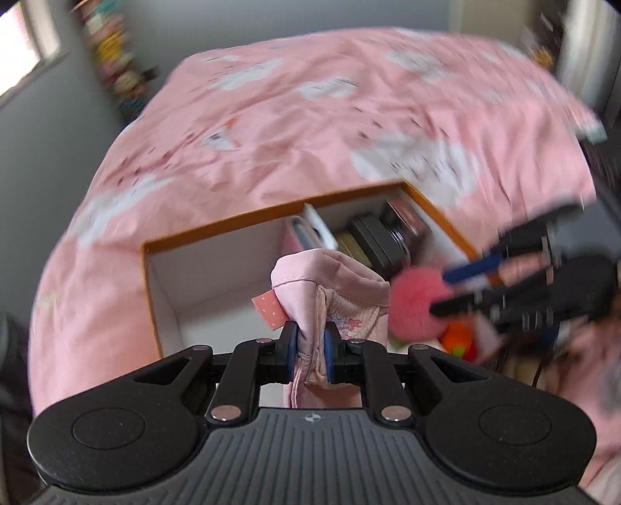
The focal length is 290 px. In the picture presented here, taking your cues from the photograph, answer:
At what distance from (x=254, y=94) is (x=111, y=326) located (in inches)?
24.12

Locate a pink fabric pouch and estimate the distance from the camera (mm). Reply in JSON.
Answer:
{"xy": [330, 284], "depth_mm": 154}

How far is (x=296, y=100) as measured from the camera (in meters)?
0.60

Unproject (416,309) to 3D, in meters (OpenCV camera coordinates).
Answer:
(0.104, 0.050, 0.273)

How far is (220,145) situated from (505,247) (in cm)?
50.5

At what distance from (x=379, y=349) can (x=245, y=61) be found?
1.07m

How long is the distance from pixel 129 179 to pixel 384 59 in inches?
28.99

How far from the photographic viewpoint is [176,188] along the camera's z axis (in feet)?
1.25

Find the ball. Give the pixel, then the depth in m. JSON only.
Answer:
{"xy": [411, 311], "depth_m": 0.274}

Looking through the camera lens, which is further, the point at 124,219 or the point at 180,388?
the point at 124,219

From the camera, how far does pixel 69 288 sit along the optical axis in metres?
0.27

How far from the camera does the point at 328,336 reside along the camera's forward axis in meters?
0.12

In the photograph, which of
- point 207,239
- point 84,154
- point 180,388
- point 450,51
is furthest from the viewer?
point 84,154

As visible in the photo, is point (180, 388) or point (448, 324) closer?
point (180, 388)

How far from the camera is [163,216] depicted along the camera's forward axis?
0.34 metres

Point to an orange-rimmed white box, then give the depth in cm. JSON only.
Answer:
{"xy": [233, 225], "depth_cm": 25.9}

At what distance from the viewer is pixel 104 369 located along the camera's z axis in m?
0.20

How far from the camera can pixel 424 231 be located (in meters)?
0.31

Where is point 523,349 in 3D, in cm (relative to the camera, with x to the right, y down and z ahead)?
(24.3, 10.4, 25.6)

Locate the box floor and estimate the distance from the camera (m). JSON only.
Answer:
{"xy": [217, 307], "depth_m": 0.315}

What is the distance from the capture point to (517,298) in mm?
142
